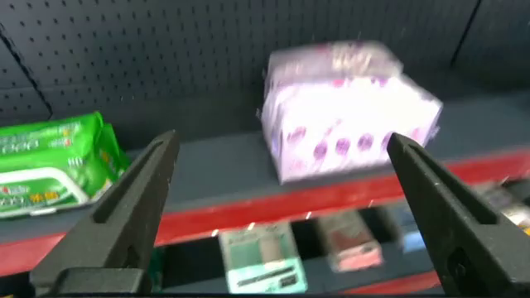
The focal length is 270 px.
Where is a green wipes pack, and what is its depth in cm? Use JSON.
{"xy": [63, 158], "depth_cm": 28.8}
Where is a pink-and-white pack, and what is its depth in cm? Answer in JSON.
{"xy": [334, 115], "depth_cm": 32.8}
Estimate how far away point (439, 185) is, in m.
0.095
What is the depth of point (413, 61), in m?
0.604
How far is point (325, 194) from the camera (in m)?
0.364
